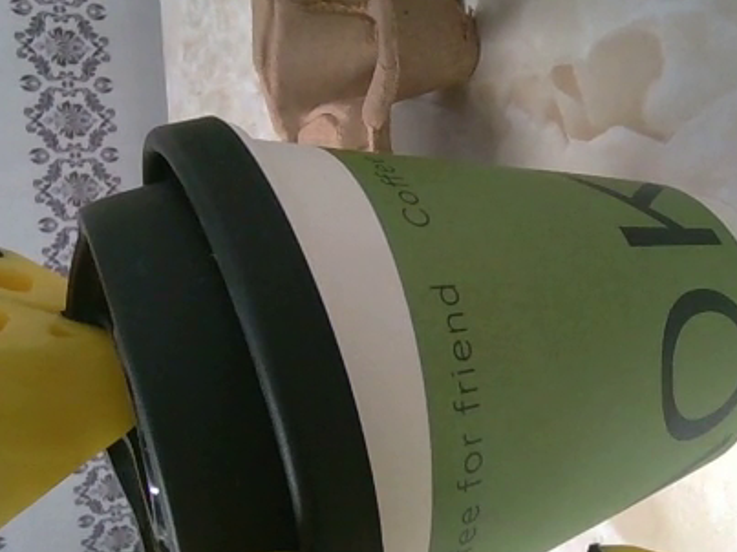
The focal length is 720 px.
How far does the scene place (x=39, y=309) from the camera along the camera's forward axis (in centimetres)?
13.0

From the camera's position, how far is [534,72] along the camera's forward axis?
0.21 meters

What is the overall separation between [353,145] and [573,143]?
0.07 m

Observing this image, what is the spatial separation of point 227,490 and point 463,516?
0.100 feet

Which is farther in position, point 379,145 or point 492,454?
point 379,145

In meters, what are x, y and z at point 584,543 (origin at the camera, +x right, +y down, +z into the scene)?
(0.064, 0.080, 0.205)

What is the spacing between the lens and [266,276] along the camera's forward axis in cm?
8.7

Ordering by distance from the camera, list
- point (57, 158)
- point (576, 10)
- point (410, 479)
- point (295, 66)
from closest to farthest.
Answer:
point (410, 479)
point (576, 10)
point (295, 66)
point (57, 158)

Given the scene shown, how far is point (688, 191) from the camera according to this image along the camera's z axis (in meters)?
0.16

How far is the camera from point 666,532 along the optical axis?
0.576 ft

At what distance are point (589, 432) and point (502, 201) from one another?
3.8 centimetres

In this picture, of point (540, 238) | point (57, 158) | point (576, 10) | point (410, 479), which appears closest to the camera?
point (410, 479)

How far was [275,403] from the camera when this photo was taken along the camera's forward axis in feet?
0.27

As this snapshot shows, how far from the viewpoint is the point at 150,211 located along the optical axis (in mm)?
101

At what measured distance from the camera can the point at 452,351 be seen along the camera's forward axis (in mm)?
93

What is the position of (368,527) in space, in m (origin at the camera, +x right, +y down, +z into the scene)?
(0.000, 0.030, 0.085)

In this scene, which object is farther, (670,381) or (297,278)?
(670,381)

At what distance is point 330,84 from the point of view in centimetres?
27.4

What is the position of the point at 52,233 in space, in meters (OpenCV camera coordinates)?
(-0.277, -0.037, 0.667)

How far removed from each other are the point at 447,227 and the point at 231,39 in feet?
1.28

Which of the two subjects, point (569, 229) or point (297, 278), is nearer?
point (297, 278)

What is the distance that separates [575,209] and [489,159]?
0.11 metres
